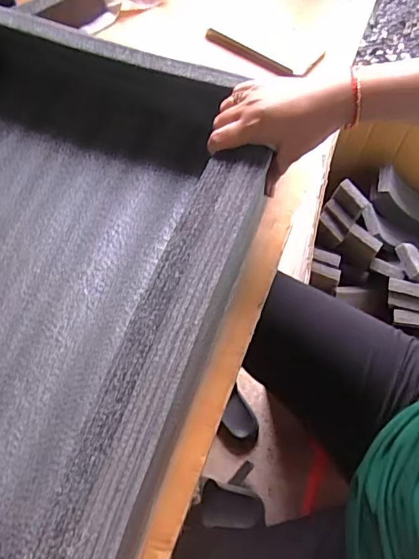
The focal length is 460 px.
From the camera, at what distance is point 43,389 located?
411 mm

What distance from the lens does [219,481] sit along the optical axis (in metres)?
1.081

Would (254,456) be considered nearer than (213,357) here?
No

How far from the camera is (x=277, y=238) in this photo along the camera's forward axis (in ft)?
1.669

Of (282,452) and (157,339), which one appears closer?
(157,339)

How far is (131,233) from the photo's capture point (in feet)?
1.569

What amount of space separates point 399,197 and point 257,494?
0.740 meters

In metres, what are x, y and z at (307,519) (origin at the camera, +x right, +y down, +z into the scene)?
(0.116, 0.283, 0.577)

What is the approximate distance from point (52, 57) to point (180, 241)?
0.310 metres

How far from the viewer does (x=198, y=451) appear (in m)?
0.416

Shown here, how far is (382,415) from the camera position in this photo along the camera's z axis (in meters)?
0.537

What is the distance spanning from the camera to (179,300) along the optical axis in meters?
0.373

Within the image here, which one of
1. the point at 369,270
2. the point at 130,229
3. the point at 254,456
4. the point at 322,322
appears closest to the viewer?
the point at 130,229

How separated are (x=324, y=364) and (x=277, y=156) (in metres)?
0.252

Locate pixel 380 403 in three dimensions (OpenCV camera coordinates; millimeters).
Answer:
(194, 139, 536)

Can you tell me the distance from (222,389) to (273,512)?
2.508 feet

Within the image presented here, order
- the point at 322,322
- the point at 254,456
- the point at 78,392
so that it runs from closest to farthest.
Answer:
the point at 78,392, the point at 322,322, the point at 254,456

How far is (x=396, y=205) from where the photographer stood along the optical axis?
3.407 ft

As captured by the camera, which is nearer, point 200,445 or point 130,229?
point 200,445

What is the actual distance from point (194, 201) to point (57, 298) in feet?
0.526

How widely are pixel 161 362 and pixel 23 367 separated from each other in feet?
0.479

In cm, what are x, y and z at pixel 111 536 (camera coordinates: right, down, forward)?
(-6.1, 15.8, 30.5)

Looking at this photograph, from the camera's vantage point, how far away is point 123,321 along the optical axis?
43.6 centimetres
